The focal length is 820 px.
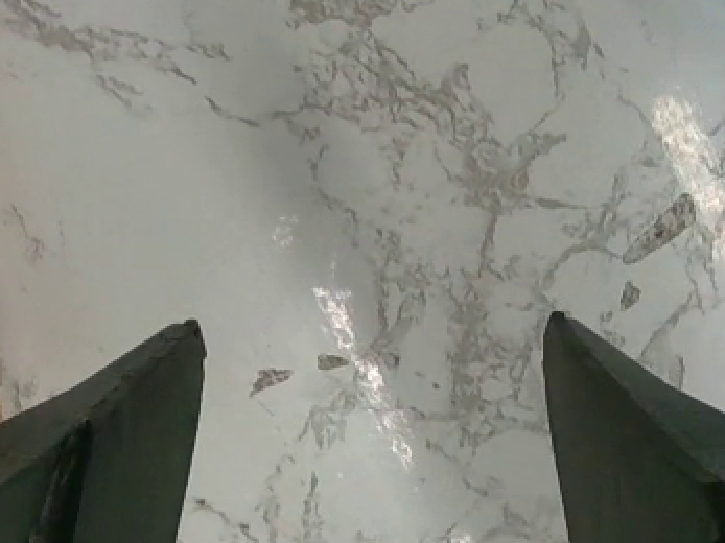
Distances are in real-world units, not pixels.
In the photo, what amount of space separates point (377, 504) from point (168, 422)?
15.2 cm

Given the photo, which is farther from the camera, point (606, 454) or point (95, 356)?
point (95, 356)

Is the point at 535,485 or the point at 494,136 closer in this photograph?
the point at 494,136

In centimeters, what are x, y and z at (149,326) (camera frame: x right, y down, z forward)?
(-6.6, 1.7, 25.5)

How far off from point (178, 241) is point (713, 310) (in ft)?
0.531

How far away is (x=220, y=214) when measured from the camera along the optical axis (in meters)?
0.246

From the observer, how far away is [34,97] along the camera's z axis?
0.241 metres

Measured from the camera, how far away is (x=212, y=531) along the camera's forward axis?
27.0 centimetres

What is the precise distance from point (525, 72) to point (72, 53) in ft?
0.431

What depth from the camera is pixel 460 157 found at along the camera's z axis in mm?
238

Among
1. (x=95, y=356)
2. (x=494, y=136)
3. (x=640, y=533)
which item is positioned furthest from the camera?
(x=95, y=356)

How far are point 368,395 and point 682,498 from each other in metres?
0.177

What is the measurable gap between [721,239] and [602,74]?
6.0 centimetres

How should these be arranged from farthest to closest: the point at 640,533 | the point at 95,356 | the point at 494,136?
1. the point at 95,356
2. the point at 494,136
3. the point at 640,533

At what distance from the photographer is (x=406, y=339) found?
25.1 cm

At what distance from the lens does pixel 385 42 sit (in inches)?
9.12

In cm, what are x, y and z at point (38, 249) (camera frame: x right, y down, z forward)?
(-9.9, -0.7, 25.2)

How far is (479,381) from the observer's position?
25.3 cm

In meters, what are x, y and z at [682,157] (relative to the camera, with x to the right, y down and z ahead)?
(0.093, -0.033, 0.234)

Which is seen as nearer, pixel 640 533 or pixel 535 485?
pixel 640 533

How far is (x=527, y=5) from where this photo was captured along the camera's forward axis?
0.227m

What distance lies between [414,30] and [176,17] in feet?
0.225

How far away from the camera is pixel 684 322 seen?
245 mm
